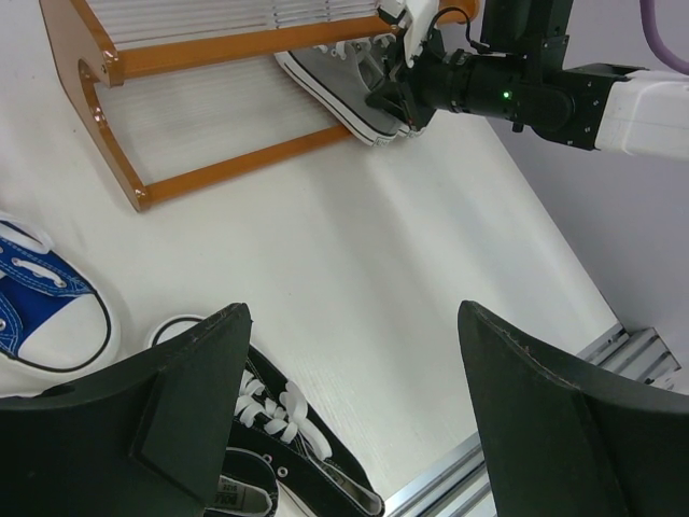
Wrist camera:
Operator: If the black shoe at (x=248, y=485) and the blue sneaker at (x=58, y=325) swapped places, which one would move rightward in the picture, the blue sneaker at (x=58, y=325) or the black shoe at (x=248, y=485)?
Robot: the blue sneaker
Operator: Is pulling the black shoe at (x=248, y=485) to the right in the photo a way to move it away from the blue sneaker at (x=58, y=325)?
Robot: yes
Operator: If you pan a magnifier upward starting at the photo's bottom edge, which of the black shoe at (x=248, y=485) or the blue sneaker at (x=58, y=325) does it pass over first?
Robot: the black shoe
